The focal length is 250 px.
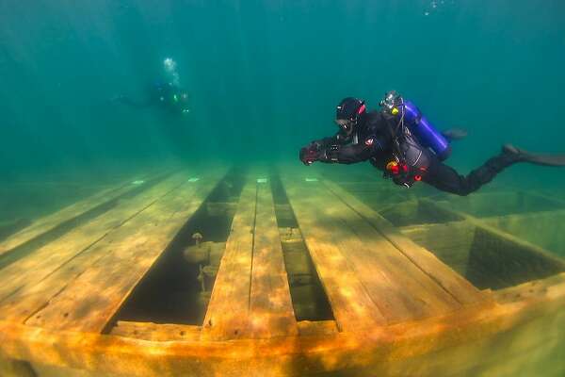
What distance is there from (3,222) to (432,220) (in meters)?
14.3

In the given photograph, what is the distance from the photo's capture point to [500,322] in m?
2.25

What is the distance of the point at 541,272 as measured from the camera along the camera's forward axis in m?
3.39

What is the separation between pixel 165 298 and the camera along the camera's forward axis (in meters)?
4.18

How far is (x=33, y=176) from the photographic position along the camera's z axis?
62.6 ft

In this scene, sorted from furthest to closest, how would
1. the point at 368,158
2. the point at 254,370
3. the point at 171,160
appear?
the point at 171,160, the point at 368,158, the point at 254,370

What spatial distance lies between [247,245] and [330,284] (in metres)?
1.37

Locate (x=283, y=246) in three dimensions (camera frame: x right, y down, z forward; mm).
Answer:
(22, 921, 4020)

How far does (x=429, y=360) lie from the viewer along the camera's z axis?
90.5 inches

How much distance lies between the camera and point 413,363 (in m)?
2.28

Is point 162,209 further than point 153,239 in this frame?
Yes

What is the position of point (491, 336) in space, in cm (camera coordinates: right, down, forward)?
(189, 135, 229)

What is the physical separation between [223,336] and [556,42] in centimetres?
6381

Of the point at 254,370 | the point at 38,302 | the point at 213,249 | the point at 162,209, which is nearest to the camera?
the point at 254,370

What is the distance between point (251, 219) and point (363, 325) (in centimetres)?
285

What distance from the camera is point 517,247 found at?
3721 millimetres

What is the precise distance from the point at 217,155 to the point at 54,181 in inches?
605

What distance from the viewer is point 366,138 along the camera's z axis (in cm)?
346

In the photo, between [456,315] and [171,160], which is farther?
[171,160]

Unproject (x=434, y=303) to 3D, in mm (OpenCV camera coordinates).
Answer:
(1410, 1061, 2342)

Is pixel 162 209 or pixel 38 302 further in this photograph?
pixel 162 209

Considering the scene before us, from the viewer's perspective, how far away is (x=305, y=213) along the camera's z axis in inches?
193

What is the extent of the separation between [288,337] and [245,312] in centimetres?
50
